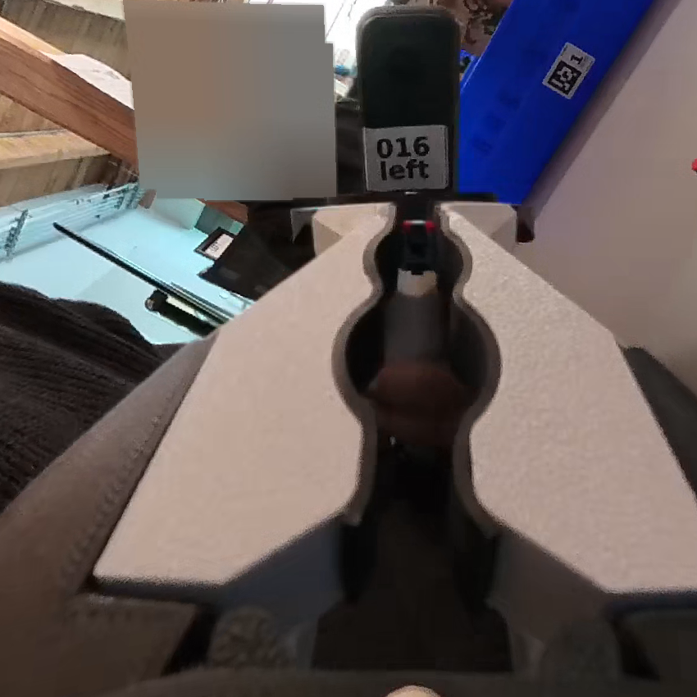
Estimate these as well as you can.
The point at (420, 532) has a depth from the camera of 27.0 cm.
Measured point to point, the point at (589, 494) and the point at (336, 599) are 3.1 cm apart.
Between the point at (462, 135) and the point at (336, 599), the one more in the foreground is the point at (336, 599).
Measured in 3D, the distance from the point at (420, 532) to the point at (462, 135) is 41.1 cm.
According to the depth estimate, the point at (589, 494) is 7.2 cm from the camera.
